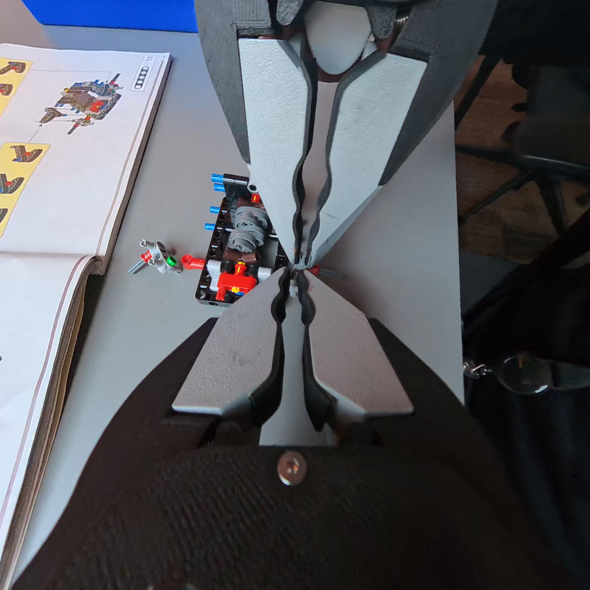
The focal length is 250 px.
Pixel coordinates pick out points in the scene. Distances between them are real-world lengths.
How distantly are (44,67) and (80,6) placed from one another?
3.68 inches

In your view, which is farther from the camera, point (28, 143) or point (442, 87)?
point (28, 143)

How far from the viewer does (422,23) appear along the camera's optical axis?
0.07 meters

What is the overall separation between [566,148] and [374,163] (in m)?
0.32

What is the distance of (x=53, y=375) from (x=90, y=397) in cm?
2.3

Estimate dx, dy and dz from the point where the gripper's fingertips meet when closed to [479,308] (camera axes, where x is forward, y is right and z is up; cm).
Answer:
(11.9, 20.3, -3.0)

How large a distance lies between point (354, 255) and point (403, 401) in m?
0.14

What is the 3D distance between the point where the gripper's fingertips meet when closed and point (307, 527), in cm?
12.3

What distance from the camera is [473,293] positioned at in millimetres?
290

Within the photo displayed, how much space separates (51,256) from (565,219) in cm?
138.4

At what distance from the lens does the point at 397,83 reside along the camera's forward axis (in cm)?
8.4

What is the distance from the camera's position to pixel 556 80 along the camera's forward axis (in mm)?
674

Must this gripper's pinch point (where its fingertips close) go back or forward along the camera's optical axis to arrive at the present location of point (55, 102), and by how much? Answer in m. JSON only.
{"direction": "forward", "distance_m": 0.089}

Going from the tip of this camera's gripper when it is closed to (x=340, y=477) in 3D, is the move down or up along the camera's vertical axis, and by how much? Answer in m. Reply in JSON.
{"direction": "down", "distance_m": 0.051}

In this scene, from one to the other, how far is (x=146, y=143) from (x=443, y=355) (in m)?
0.30

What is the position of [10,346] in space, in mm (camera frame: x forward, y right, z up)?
(147, -169, -30)

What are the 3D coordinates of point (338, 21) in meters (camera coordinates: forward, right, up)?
(0.087, 0.015, 0.096)

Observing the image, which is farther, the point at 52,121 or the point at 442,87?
the point at 52,121

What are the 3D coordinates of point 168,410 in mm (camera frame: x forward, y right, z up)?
(64, -33, -30)

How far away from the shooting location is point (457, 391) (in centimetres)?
15.5

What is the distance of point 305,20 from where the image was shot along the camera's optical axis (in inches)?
3.48

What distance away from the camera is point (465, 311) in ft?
0.93

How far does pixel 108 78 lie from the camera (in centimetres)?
25.6

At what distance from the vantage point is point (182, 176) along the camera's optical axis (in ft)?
0.71

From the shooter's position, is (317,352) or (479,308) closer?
(317,352)

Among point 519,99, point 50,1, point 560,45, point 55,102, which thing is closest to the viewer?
point 560,45

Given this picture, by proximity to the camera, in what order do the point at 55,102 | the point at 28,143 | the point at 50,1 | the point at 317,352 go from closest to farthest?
1. the point at 317,352
2. the point at 28,143
3. the point at 55,102
4. the point at 50,1
